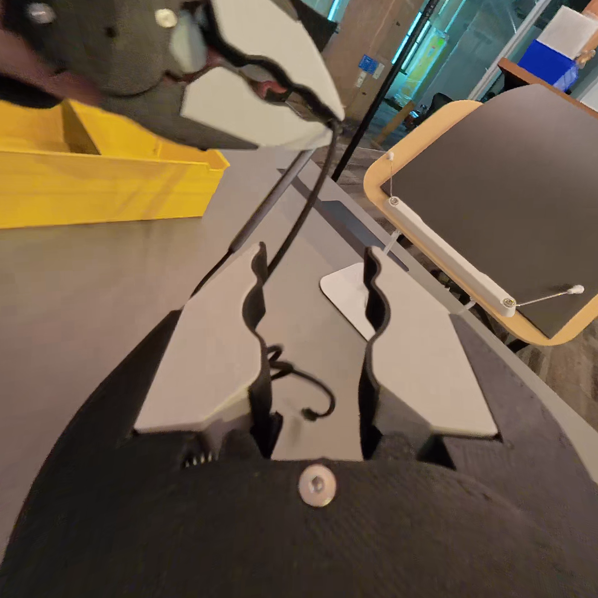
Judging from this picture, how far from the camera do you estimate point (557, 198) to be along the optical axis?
0.375 meters

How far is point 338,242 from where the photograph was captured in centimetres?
62.1

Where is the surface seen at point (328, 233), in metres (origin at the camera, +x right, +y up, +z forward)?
(0.068, 0.143, 0.629)

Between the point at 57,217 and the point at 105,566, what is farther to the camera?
the point at 57,217

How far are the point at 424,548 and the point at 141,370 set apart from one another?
0.219 feet

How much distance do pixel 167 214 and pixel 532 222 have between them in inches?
19.75

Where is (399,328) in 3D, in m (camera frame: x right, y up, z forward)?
(0.029, -0.008, 0.086)

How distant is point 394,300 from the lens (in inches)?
3.77

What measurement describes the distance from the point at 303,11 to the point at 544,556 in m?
1.562

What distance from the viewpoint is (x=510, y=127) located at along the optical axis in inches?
16.38

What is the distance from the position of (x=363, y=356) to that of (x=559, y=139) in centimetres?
43.3

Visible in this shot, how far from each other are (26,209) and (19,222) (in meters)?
0.020

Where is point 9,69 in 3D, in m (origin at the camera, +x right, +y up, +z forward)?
(-0.141, 0.113, 0.149)

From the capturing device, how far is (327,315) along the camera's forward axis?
46.7 cm

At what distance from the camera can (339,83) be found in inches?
134.24

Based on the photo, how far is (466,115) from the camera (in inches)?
16.65

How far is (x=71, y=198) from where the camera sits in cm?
34.6

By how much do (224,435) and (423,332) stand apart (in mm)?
57

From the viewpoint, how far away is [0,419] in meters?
0.247

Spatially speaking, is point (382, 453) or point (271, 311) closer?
point (382, 453)
